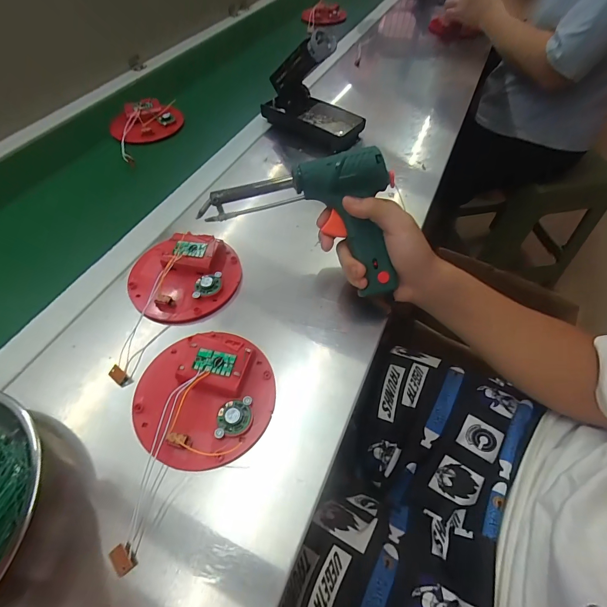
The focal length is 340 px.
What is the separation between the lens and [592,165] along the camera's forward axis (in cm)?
91.7

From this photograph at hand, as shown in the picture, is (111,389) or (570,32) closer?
(111,389)

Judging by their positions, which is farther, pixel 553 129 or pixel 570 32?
pixel 553 129

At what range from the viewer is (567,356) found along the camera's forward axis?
1.203 ft

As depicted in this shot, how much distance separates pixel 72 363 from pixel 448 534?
0.413m

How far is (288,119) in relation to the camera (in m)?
0.564

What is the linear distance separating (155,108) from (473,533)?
76.5 centimetres

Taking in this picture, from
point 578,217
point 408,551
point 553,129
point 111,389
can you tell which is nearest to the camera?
point 111,389

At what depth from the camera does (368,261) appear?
1.104 feet

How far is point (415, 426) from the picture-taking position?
41.8 cm

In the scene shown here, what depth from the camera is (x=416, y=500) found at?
15.29 inches

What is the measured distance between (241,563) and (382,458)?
0.786 feet

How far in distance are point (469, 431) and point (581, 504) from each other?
0.128 metres

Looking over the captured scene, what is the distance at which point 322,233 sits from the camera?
1.130 ft

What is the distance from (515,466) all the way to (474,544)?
0.294 ft

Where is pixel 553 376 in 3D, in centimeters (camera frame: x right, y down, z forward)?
(27.9, 8.2, 37.8)

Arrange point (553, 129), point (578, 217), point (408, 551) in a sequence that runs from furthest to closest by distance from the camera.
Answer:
point (578, 217) → point (553, 129) → point (408, 551)

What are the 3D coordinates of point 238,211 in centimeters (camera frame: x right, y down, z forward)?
(-6.5, -9.3, 34.2)

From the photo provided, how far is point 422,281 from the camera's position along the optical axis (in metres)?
0.338

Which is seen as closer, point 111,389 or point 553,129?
point 111,389

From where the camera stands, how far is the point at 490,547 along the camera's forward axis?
1.030 feet

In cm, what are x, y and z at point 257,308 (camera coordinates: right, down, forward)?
(-9.5, 0.9, 69.1)

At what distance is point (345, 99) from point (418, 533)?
202.8 cm
